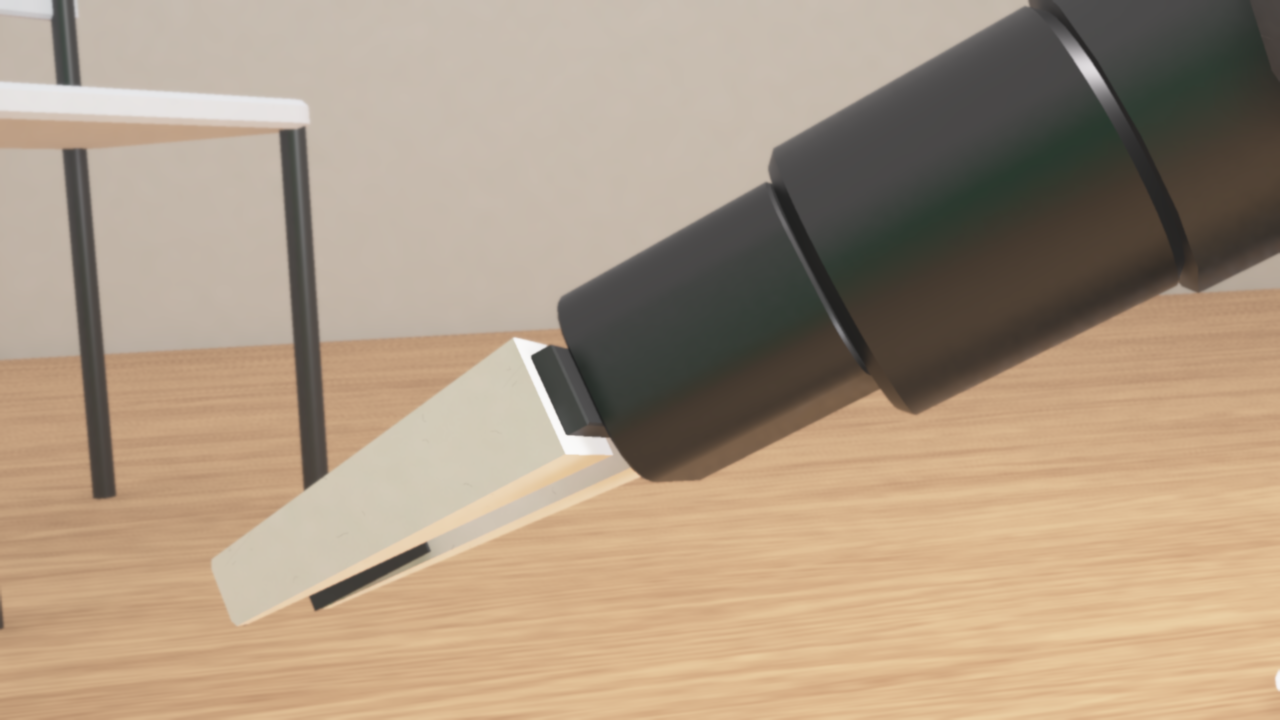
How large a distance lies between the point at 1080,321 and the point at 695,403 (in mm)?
84

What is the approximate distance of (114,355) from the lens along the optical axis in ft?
11.038

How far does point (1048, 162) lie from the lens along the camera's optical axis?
259 mm

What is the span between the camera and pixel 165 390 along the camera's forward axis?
2638mm

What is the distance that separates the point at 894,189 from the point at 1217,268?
0.228 ft

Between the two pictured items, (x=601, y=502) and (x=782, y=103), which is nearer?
(x=601, y=502)

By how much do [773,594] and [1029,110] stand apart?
91.0 cm

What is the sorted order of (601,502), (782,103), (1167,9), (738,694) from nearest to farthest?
1. (1167,9)
2. (738,694)
3. (601,502)
4. (782,103)

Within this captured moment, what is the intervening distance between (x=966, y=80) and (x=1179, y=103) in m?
0.042

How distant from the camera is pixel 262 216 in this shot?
345.4cm

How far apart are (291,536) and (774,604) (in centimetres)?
83.5

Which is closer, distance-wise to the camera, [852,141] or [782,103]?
[852,141]

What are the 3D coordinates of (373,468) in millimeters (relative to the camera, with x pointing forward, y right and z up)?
(298, -61, -25)

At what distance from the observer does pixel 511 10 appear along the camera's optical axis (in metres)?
3.530

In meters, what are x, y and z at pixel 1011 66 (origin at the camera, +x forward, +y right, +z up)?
(0.267, 0.076, 0.060)

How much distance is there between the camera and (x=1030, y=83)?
26.3 centimetres

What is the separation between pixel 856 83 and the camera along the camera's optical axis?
3.754 metres

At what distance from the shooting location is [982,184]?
0.262 metres

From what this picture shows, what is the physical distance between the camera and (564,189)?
3.612m

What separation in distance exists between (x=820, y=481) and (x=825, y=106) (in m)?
2.355

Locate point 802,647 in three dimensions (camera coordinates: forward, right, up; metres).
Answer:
(0.998, 0.124, -0.219)

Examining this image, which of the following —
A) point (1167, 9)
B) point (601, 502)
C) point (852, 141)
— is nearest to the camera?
point (1167, 9)
